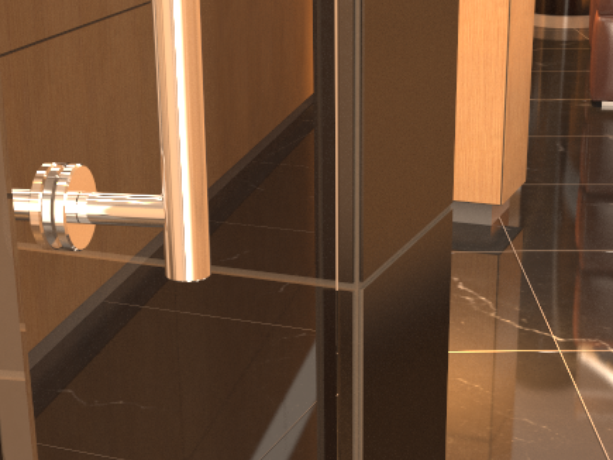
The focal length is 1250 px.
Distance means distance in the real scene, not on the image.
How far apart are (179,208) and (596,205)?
4843 millimetres

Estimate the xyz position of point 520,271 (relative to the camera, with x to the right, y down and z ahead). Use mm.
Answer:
(770, 150, 4487)

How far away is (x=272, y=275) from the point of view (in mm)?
1169

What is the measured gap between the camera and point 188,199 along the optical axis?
2.15 ft

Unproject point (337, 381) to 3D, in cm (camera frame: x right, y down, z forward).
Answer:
(4, 19, 155)

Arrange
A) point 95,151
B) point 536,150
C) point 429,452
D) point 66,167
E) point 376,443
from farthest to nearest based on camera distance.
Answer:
point 536,150 → point 429,452 → point 376,443 → point 95,151 → point 66,167

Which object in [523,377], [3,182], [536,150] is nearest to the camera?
[3,182]

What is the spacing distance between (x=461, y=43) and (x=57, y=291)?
430 centimetres

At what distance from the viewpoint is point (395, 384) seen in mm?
1686

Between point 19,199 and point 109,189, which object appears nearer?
point 19,199

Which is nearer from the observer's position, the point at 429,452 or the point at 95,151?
the point at 95,151

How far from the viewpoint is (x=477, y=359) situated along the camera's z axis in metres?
3.71

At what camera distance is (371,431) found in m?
1.61

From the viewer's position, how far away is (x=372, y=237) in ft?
5.03

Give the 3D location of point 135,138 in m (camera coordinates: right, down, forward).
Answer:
(-0.11, -0.06, 0.78)

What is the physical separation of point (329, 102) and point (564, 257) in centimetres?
338

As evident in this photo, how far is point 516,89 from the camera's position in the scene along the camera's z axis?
4.96 metres

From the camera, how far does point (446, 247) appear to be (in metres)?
1.85

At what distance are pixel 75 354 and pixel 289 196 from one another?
0.55 metres

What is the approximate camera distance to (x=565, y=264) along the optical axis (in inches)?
179

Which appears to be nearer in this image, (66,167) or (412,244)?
(66,167)

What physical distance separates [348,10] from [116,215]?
805 millimetres

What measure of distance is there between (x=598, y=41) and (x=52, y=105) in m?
6.91
